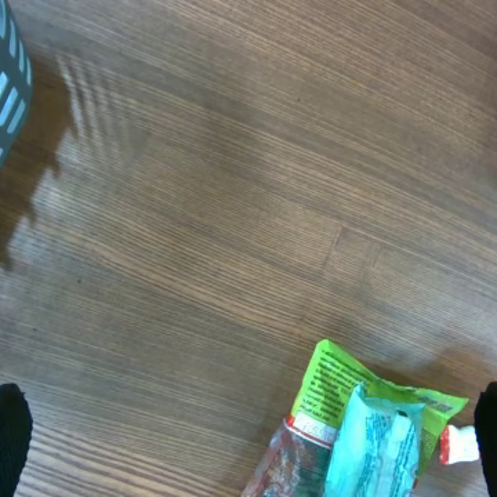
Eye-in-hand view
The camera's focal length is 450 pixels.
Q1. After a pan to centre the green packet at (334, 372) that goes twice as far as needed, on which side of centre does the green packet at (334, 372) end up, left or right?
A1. left

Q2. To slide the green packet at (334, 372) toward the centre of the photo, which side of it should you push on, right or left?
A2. right

